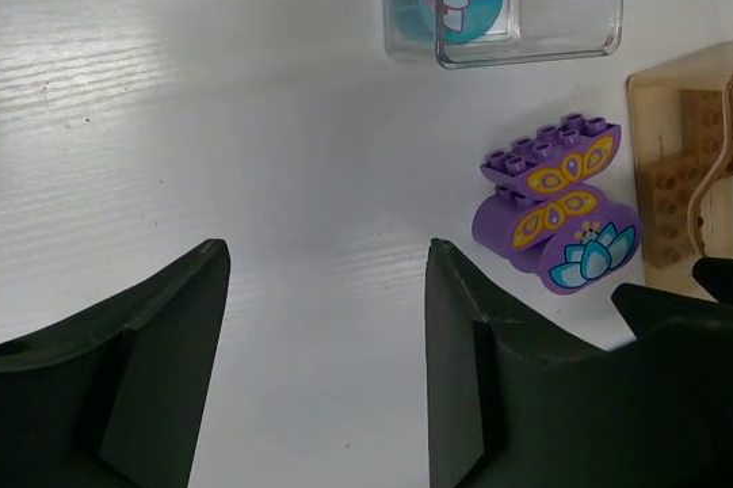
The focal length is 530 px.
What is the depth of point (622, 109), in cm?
29.4
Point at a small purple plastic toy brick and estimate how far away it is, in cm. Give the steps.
Pixel: (549, 222)
Opposite edges: (473, 224), (606, 196)
Span in the image = √((606 - 473)² + (224 - 196)²) = 136 px
Physical span ≈ 6.7 cm
Distance from the camera = focal length · physical span / span in the image = 530 · 6.7 / 136 = 26.1 cm
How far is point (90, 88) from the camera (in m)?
0.225
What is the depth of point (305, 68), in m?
0.246
